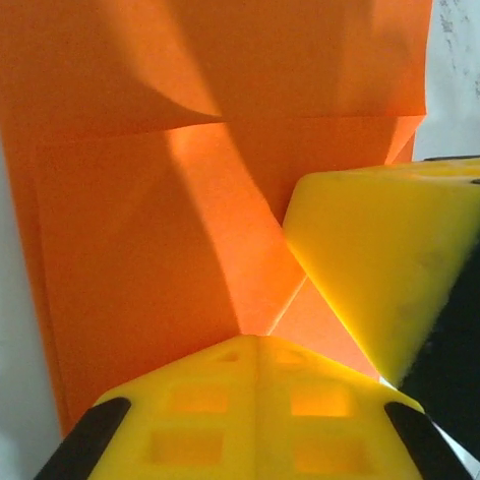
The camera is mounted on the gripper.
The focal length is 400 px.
In my own camera frame, to point at the orange paper sheet at (165, 118) I have to go up.
With the gripper as reference, the orange paper sheet at (165, 118) sits to the left.
